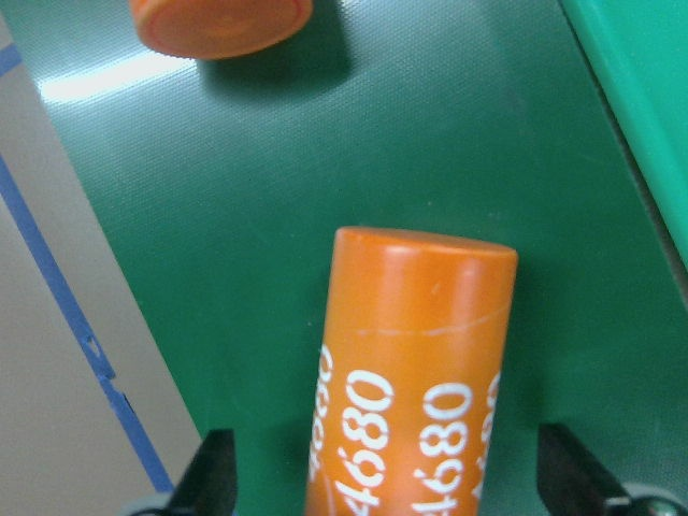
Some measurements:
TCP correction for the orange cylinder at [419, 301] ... Right by 0.01 metres, then up by 0.05 metres
